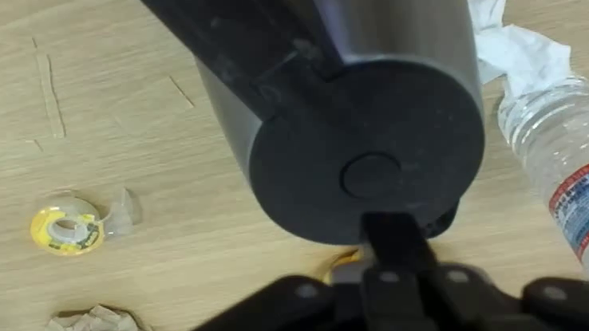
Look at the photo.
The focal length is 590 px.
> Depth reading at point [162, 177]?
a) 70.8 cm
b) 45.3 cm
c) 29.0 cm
b
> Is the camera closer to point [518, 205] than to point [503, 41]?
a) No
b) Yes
a
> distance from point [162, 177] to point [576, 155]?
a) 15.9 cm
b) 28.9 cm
b
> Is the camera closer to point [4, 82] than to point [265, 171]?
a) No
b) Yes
a
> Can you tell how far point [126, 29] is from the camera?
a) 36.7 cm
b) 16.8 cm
a
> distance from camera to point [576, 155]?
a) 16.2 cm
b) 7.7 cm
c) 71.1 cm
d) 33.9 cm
d
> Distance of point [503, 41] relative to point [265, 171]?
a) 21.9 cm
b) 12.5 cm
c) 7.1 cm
a
